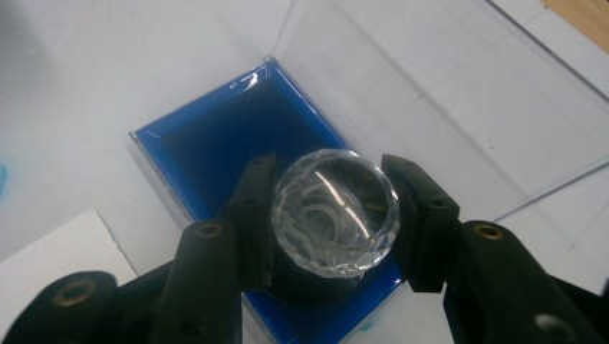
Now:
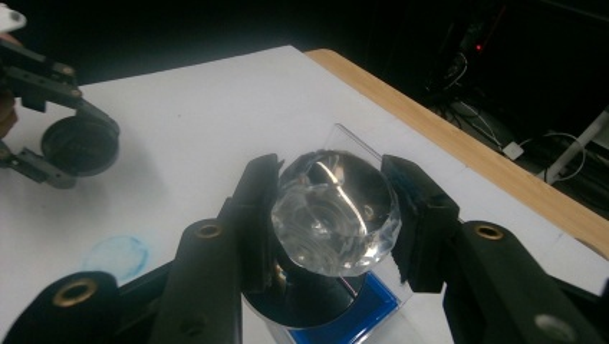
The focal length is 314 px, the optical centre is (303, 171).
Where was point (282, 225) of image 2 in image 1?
moved
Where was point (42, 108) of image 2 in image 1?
out of view
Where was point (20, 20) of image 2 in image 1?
out of view
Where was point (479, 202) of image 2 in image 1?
[560, 70]
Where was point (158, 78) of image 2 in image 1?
out of view
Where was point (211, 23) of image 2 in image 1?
out of view
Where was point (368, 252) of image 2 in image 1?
moved
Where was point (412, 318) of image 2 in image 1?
hidden
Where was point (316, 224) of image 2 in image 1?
moved
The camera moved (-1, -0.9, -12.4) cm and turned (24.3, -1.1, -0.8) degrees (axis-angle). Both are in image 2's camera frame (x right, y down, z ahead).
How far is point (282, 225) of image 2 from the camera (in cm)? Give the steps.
Same point in image 1: it moved, so can't triangulate
Estimated depth ≈ 8.4 cm
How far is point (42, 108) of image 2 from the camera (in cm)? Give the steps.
Same point in image 1: out of view, so can't triangulate
Estimated depth ≈ 27.7 cm
